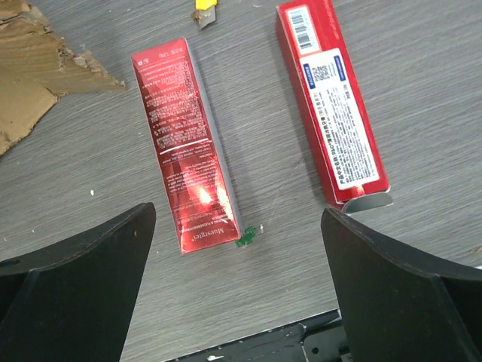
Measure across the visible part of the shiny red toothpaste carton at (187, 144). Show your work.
Actual size ≈ 19.1 cm
Edges: (162, 45), (213, 245)
Size in pixels = √((213 − 162)² + (245 − 45)²) = 206 px
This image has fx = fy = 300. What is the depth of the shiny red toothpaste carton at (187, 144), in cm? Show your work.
Depth = focal length × actual size / size in pixels = 300 × 19.1 / 206 = 27.8 cm
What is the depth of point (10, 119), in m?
0.318
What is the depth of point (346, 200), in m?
0.246
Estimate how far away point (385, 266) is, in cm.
8.4
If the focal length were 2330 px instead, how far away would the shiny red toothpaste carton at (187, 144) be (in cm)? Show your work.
Depth = focal length × actual size / size in pixels = 2330 × 19.1 / 206 = 216.0 cm
